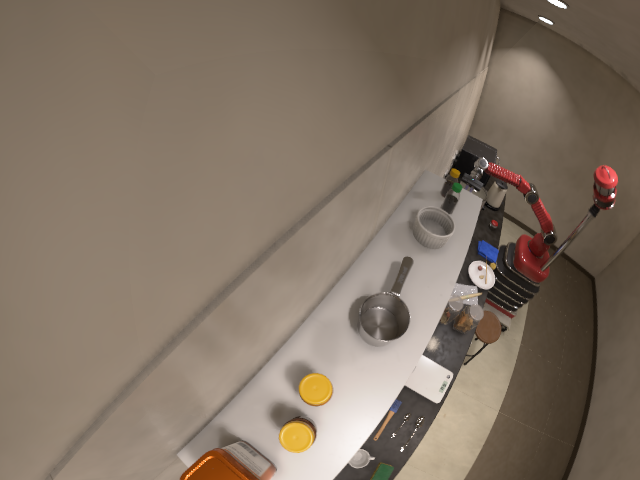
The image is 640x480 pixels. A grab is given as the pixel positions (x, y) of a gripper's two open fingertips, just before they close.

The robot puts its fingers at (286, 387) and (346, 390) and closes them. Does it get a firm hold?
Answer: Yes

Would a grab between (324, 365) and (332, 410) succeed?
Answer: Yes

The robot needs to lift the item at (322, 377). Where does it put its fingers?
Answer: [[292, 395], [338, 383]]

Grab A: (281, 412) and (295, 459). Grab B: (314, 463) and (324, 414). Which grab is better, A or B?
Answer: A

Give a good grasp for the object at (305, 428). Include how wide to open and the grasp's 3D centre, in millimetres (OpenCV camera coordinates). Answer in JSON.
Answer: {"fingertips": [[277, 420], [319, 446]], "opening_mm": 59, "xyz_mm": [-26, 231, 225]}

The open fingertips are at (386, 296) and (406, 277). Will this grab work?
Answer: No

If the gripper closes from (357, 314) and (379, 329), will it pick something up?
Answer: No

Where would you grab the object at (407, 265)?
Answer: [[380, 280], [409, 302]]

